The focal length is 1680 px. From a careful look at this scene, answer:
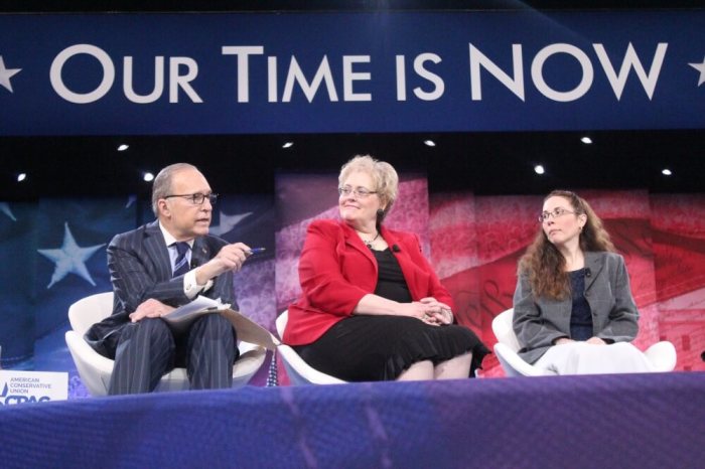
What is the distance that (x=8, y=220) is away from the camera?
1057cm

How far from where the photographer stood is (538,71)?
977cm

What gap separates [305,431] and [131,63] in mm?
8288

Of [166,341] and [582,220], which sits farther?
[582,220]

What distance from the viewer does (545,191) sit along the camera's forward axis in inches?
422

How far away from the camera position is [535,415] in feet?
4.86

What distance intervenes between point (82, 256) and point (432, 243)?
2.20 metres

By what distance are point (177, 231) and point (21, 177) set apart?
13.6 feet

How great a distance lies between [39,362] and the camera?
10211 mm

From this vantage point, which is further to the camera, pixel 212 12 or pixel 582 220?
pixel 212 12

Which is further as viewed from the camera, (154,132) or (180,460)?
(154,132)

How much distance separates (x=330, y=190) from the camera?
10.5 m

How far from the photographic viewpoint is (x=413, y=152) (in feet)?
33.0

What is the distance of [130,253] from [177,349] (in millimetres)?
453

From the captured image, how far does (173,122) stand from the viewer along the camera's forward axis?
9562 mm

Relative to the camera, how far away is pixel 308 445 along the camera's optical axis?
1503mm

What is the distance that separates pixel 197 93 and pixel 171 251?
350cm

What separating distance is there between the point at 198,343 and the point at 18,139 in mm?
4265

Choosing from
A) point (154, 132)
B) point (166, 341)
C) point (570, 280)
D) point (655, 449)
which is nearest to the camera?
point (655, 449)

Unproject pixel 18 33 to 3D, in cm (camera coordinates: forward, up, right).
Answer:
(946, 113, -188)

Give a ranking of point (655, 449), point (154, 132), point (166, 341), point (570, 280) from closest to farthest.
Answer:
point (655, 449), point (166, 341), point (570, 280), point (154, 132)

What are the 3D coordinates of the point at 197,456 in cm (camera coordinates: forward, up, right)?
(152, -20, -14)

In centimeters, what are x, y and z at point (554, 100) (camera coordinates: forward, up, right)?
(973, 78, 117)
